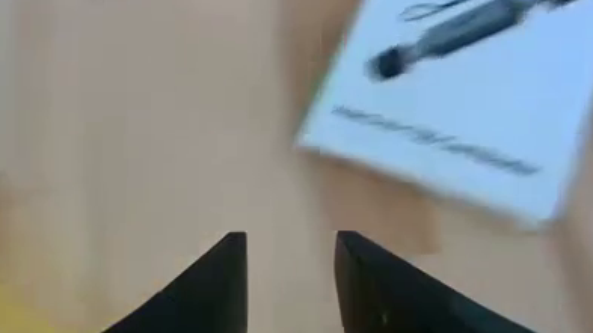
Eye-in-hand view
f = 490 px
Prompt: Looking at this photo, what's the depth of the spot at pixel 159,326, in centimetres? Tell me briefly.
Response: Around 6.3 cm.

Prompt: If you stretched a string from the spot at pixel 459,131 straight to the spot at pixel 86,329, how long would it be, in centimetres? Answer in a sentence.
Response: I'd say 15.7 cm.

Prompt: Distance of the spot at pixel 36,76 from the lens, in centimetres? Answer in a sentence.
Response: I'd estimate 23.2 cm.

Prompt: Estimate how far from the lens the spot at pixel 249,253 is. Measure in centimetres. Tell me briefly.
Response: About 18.2 cm.

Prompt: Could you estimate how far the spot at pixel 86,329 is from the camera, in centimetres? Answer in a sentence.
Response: That's 18.4 cm.

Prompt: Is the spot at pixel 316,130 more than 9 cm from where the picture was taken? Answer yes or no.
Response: Yes.

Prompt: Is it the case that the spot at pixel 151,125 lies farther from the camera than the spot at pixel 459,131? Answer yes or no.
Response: Yes.

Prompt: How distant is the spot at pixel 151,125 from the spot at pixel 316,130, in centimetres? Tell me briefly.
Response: Just about 7.7 cm.

